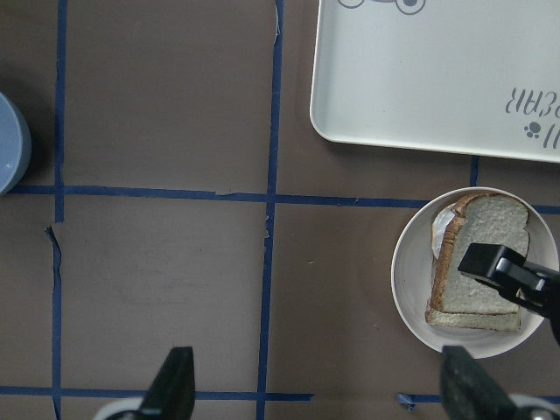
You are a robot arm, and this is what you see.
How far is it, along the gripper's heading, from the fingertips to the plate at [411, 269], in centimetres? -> 31.8 centimetres
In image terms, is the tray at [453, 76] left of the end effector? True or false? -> False
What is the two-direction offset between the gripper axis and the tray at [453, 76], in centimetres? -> 18.4 centimetres to the right; 17.8 centimetres up
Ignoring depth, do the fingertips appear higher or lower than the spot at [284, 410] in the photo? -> Higher
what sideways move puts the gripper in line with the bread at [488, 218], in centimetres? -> 20.7 centimetres to the right
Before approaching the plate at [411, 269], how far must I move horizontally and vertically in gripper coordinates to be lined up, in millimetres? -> 138 millimetres to the right; 47 millimetres down
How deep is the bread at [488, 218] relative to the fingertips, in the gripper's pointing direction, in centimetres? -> 28.2 centimetres
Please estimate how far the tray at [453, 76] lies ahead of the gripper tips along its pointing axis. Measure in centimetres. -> 33.6 centimetres
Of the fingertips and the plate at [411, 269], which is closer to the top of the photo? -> The plate at [411, 269]
